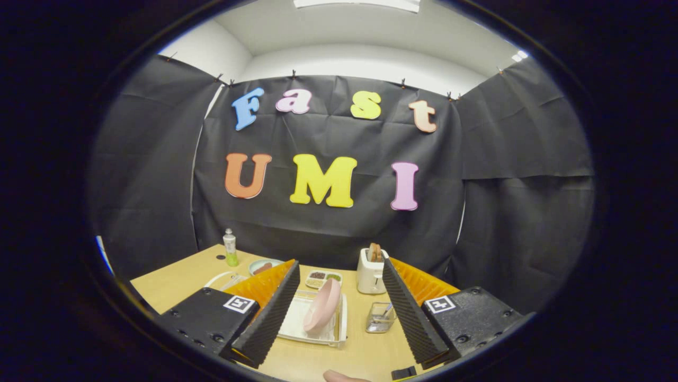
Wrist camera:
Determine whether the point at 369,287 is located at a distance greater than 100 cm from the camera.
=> No
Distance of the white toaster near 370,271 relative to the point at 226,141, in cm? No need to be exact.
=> 117
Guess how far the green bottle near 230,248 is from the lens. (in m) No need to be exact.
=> 0.61
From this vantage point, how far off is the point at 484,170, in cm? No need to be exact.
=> 70
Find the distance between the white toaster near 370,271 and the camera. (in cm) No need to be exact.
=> 58
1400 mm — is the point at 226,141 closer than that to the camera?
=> Yes
